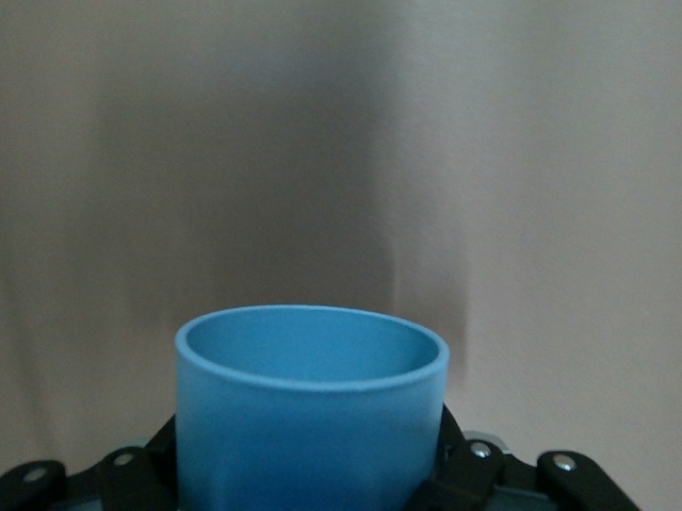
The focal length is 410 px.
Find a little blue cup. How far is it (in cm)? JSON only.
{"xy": [311, 404], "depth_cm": 9.3}
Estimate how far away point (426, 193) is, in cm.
19.0
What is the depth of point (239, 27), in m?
0.19
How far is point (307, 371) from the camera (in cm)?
16.0
